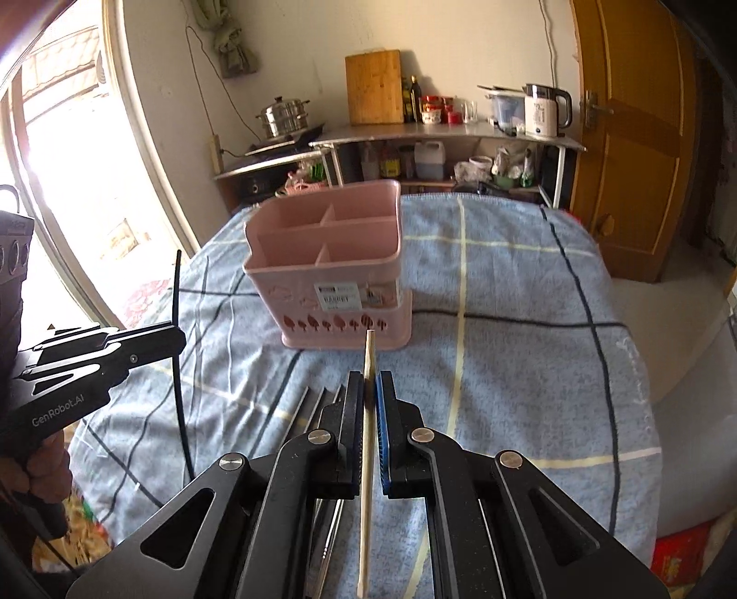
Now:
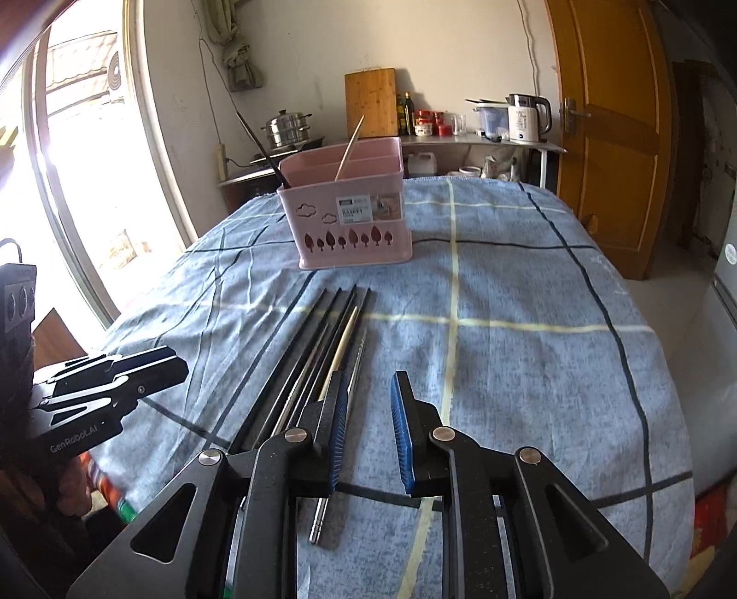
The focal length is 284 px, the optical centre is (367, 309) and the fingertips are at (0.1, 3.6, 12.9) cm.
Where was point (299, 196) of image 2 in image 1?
[270, 278]
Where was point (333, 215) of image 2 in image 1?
[313, 300]
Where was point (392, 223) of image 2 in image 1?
[386, 312]
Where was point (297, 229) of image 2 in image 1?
[273, 309]
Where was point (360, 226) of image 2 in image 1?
[347, 314]
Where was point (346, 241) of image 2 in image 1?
[332, 325]
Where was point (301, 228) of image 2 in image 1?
[277, 309]
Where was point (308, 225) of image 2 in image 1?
[285, 307]
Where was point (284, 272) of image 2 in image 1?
[265, 351]
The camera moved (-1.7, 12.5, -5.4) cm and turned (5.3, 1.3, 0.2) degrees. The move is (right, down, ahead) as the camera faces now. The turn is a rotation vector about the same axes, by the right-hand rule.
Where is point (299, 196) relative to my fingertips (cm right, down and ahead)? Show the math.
In image 1: (270, 278)
Lens distortion: too large to triangulate
Estimated depth ≈ 30.0 cm
Right of the camera ≈ -7.8 cm
Down from the camera ≈ -13.0 cm
From the fingertips = (right, down, depth) − fingertips = (-7.8, -13.0, 30.0) − (0.1, 3.6, 12.9) = (-7.9, -16.6, 17.1) cm
Would closing now pinch that exact spot? no
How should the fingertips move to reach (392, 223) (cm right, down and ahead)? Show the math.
In image 1: (386, 312)
Lens distortion: small
With the camera's turn undone = (386, 312) rotated by (-5.3, -1.3, -0.2) degrees = (380, 338)
Shift in y = 338 − 223 = 115 px
Pixels from centre = 338 − 309 = 29 px
Depth = (focal length × move down − pixels from centre × move ahead) ÷ shift = (284 × 12.5 − 29 × (-5.4)) ÷ 115 = (3550 − (-156.6)) ÷ 115 = 3706.6 ÷ 115 = 32.2 cm
Right of the camera ≈ 3.0 cm
Down from the camera ≈ -10.1 cm
From the fingertips = (right, down, depth) − fingertips = (3.0, -10.1, 32.2) − (0.1, 3.6, 12.9) = (2.9, -13.7, 19.3) cm
Would closing now pinch that exact spot? no
